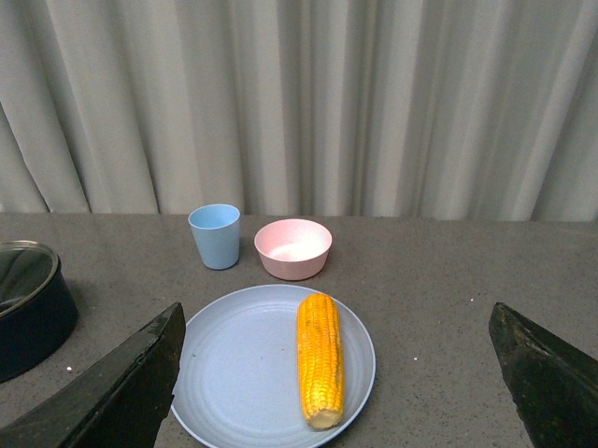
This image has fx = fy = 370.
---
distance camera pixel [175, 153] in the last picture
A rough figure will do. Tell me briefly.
That's 68 cm.
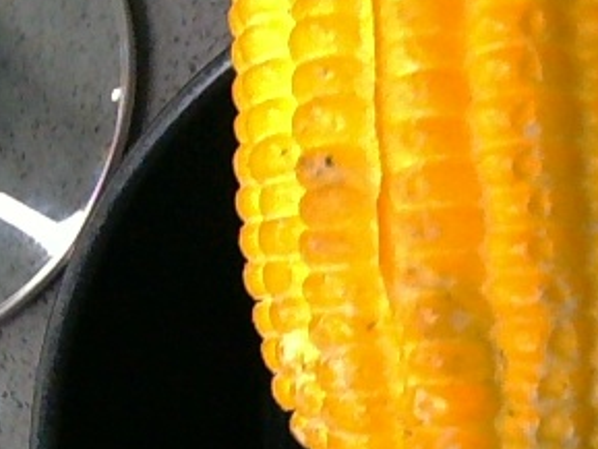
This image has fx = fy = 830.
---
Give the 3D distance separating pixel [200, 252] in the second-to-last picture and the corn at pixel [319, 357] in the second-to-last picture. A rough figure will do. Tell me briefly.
I get 28 cm.
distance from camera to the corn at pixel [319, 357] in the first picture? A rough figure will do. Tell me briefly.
The camera is 37 cm from the corn at pixel [319, 357] in the first picture.
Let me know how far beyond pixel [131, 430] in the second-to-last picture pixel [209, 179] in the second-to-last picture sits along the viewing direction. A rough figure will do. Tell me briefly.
Depth difference is 63 cm.
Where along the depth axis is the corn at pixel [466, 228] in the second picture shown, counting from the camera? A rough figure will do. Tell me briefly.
Somewhere near 7 cm.
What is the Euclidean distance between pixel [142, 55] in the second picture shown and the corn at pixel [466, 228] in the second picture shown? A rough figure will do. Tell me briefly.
approx 23 cm
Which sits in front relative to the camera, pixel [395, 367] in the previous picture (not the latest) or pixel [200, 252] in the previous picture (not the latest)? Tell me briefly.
That's pixel [395, 367] in the previous picture (not the latest).
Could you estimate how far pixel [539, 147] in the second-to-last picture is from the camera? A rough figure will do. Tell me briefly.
Estimated at 63 cm.
